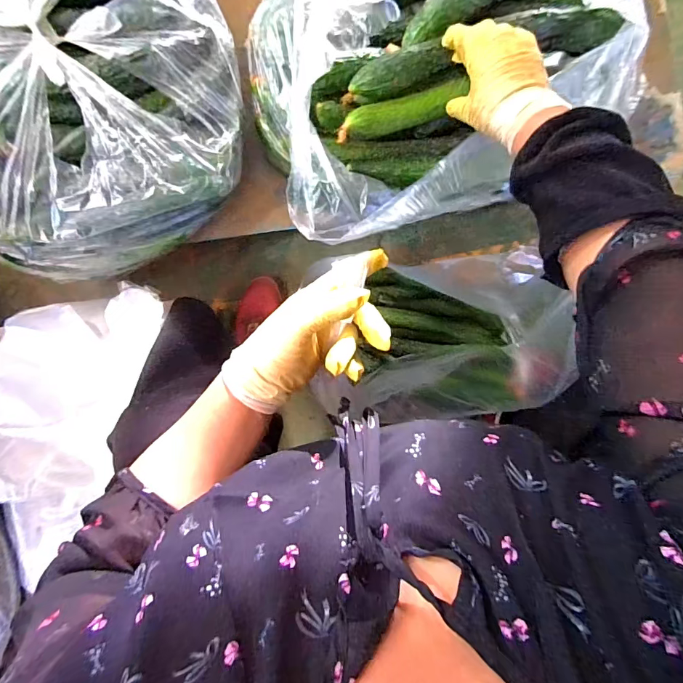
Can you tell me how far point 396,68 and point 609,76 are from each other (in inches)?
11.19

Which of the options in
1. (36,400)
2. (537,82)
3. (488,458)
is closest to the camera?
(488,458)

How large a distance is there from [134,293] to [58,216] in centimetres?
13.0

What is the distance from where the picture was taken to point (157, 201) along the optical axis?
493 millimetres

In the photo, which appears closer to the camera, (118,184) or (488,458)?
(488,458)

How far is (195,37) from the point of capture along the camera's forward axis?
1.652 feet

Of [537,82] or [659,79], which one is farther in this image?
[659,79]

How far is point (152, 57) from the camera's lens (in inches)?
18.78

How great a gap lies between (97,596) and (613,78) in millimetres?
756

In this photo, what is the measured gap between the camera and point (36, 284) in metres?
0.786

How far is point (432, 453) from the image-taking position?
28.1 centimetres

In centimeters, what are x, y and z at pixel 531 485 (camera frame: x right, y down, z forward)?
(11.3, 8.6, 24.0)

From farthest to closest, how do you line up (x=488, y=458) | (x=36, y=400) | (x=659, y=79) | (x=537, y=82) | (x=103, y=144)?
(x=659, y=79), (x=36, y=400), (x=103, y=144), (x=537, y=82), (x=488, y=458)

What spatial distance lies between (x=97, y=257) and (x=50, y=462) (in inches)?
14.67

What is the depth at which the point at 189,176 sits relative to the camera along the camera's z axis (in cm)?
50.3

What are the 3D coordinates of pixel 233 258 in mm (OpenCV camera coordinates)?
(-212, -163, 794)

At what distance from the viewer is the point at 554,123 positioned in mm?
350

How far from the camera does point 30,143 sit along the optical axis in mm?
455

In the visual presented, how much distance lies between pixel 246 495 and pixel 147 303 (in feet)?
1.327

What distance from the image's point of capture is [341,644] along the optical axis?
178mm

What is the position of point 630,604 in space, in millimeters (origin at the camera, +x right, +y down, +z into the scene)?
(120, 109, 167)

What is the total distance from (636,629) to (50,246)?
61.5 centimetres

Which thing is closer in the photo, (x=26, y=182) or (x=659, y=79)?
(x=26, y=182)
